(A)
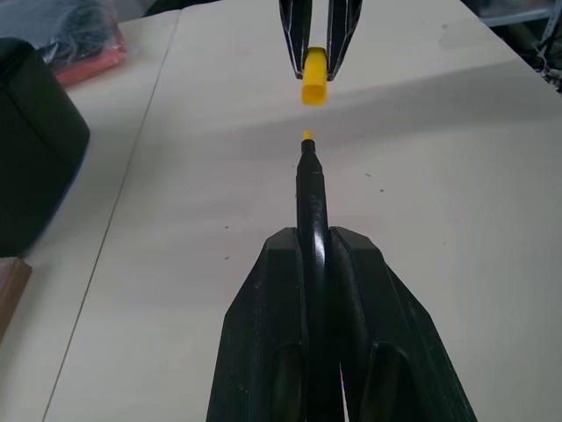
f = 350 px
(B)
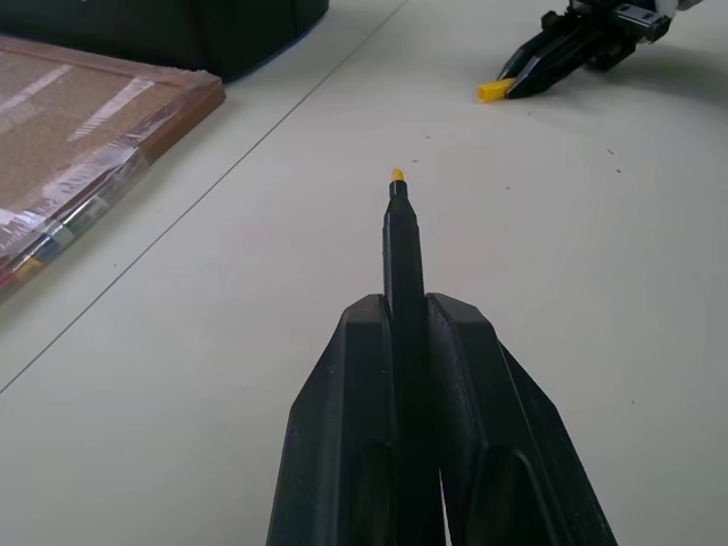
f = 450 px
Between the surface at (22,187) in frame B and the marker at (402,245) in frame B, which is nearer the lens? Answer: The marker at (402,245) in frame B
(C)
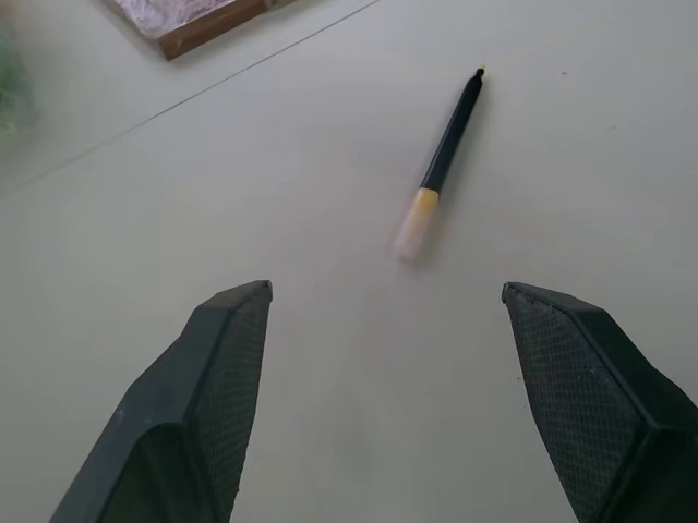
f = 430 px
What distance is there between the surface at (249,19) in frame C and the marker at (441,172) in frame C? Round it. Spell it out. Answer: Twenty-one centimetres
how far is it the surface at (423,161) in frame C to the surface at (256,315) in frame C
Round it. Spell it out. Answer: Sixteen centimetres
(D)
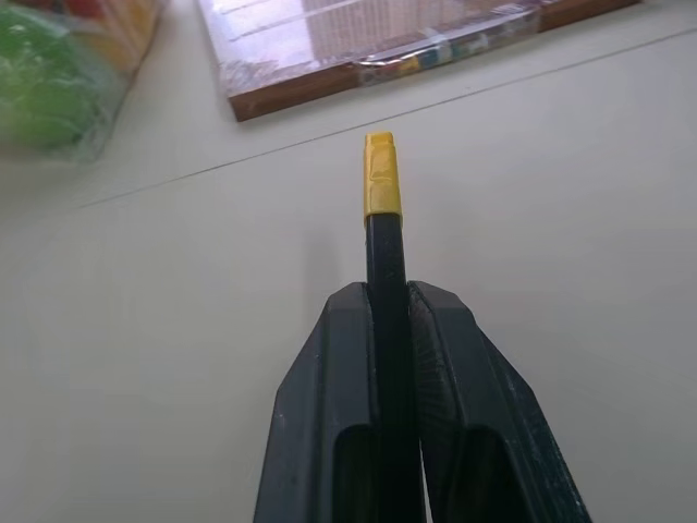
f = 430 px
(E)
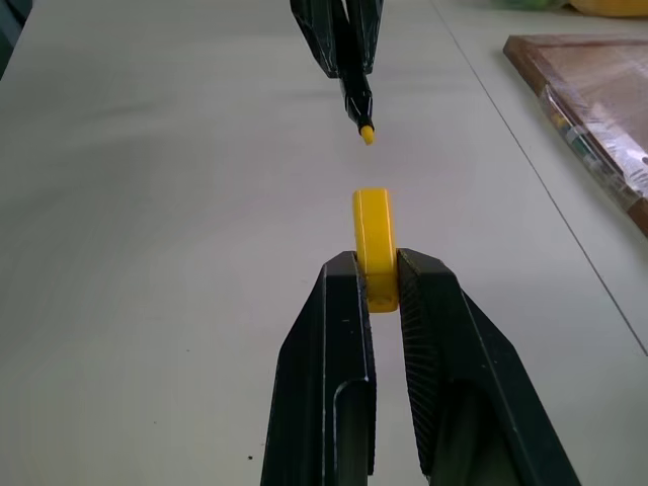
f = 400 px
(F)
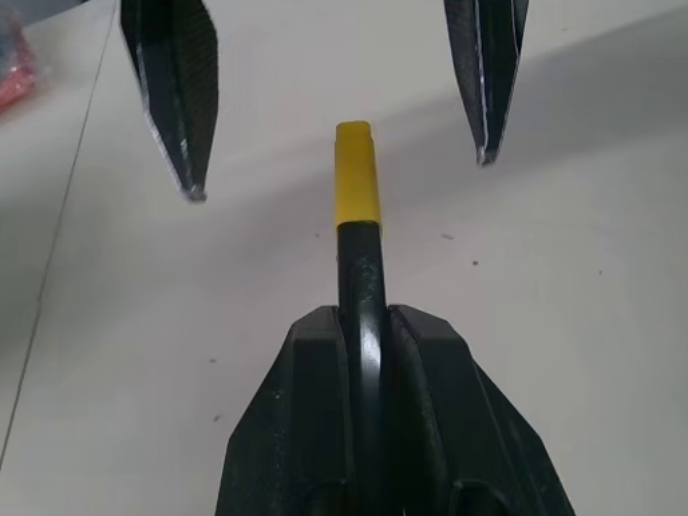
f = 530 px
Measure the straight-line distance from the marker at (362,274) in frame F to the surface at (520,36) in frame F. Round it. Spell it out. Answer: Six centimetres
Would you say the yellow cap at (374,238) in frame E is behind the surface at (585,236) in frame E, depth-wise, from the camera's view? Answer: Nope
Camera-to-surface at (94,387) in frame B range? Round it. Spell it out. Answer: Twenty centimetres
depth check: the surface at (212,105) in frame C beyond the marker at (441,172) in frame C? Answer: Yep
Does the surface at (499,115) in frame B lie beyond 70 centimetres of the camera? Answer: Nope
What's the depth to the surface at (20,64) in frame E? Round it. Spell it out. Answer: Thirty-five centimetres
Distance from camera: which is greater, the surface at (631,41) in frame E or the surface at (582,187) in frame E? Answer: The surface at (631,41) in frame E
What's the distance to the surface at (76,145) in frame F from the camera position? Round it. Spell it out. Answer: Thirty-eight centimetres
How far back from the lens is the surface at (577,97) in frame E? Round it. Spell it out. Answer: Thirty-seven centimetres
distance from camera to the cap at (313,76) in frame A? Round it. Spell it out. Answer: Fourteen centimetres
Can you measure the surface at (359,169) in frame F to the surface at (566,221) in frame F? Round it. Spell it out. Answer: Fourteen centimetres
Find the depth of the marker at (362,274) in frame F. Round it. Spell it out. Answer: Ten centimetres
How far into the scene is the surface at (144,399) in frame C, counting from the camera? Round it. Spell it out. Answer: Six centimetres
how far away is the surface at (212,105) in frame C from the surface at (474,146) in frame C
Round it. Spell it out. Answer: Seventeen centimetres
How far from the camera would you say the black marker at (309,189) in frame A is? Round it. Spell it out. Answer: Ten centimetres
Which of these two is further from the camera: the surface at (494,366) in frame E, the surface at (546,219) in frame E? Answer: The surface at (546,219) in frame E
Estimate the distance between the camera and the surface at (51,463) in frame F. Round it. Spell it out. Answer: Twenty-two centimetres
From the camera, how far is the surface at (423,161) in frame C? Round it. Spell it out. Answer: Twenty-three centimetres
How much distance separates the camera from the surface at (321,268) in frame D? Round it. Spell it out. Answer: Eighteen centimetres
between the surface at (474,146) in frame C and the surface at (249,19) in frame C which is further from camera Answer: The surface at (249,19) in frame C
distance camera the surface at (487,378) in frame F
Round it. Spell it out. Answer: Seven centimetres
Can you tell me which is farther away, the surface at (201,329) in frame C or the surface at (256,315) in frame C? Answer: The surface at (256,315) in frame C
